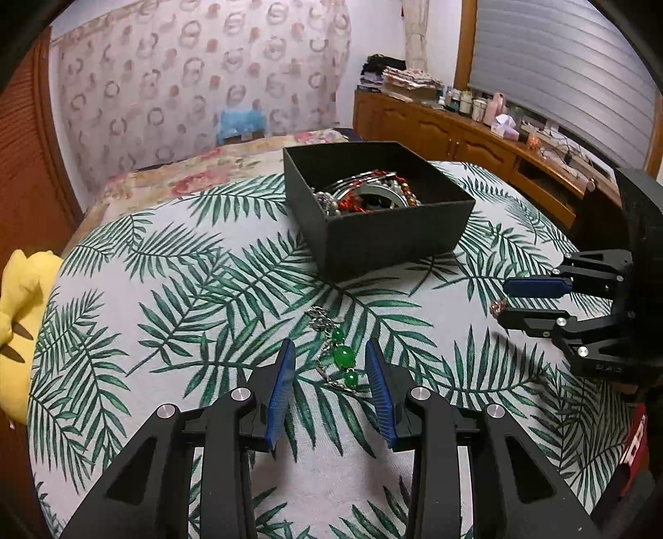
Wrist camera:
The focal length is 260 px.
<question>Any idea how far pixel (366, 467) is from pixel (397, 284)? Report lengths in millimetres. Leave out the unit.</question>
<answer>127</answer>
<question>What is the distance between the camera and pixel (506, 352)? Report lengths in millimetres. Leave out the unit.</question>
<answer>149</answer>
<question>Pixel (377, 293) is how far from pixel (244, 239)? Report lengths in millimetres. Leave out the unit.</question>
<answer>121</answer>
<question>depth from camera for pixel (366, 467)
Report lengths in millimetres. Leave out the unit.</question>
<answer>105</answer>
